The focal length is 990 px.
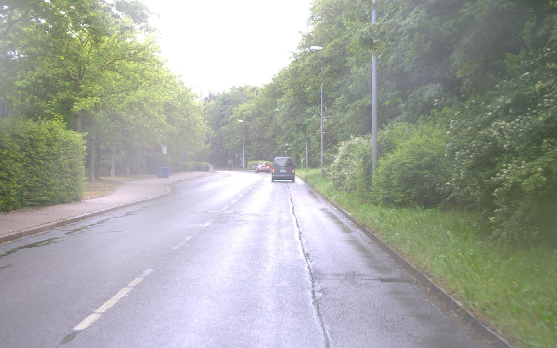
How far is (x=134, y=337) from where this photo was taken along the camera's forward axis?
8.53 meters

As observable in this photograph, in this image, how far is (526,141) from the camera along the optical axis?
12836 millimetres

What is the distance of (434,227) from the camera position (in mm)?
16276

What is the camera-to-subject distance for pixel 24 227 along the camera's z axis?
70.1 ft

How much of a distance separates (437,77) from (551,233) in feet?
54.9

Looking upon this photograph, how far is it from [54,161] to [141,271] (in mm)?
17963

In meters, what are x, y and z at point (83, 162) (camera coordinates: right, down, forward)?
(-6.69, -0.27, 34.50)

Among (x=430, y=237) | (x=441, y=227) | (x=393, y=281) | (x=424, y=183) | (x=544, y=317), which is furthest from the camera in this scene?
(x=424, y=183)

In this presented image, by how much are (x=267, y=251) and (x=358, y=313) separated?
21.1 feet

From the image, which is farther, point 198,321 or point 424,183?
point 424,183

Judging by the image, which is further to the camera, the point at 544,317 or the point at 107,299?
the point at 107,299

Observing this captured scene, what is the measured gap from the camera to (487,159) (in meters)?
13.6

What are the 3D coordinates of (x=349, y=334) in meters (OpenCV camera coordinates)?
(0.65, 1.46, 8.86)

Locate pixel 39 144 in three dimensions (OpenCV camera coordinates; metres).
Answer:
(-6.91, -0.74, 28.95)

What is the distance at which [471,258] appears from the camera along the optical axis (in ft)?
39.7

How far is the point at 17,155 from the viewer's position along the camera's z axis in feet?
86.9

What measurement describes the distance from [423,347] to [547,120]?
522 cm

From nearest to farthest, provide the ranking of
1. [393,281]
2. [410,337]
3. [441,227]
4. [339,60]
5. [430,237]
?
[410,337], [393,281], [430,237], [441,227], [339,60]

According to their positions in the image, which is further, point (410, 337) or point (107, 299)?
point (107, 299)

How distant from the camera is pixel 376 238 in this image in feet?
64.3

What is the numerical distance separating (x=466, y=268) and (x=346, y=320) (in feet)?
7.45

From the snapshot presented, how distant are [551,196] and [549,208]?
1.14 ft

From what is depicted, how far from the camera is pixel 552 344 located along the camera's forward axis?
7.06m
